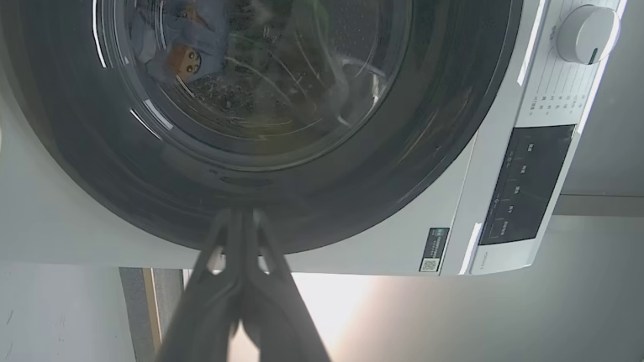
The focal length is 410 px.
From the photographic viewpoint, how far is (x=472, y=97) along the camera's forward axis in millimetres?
436

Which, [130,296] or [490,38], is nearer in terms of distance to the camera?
[490,38]

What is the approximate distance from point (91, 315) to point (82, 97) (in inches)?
38.06

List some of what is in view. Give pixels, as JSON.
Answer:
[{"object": "clothes", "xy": [187, 24]}]

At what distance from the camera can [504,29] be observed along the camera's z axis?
0.410m

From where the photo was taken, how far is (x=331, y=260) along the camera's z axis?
512mm

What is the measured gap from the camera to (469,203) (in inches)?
20.94

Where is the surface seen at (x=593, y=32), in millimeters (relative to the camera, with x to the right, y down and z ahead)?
(290, -161, 486)

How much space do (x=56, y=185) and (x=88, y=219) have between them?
6.1 centimetres

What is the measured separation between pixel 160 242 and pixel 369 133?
11.83 inches

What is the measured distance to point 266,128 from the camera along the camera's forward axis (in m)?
0.473

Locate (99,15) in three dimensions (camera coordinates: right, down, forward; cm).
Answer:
(-22.5, -17.0, 38.5)

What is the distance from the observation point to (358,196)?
472 mm

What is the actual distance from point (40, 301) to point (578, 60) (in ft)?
3.503

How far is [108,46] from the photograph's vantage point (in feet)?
1.328

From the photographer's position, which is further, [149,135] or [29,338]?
[29,338]

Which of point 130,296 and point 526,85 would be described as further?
point 130,296

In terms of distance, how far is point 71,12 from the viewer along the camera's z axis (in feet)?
1.194
